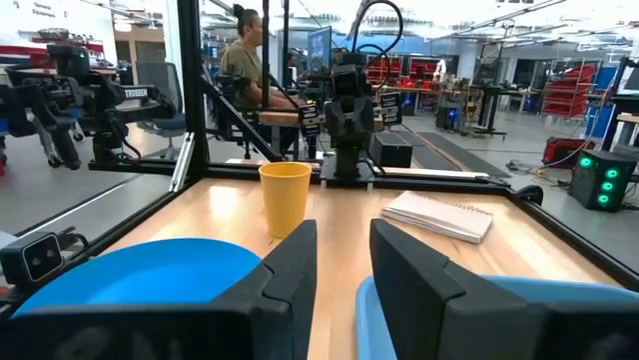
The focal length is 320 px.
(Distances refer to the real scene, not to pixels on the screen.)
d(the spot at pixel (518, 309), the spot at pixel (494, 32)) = 629 cm
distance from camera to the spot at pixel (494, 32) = 515 cm
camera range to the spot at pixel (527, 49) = 511 cm
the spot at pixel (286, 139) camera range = 212 cm
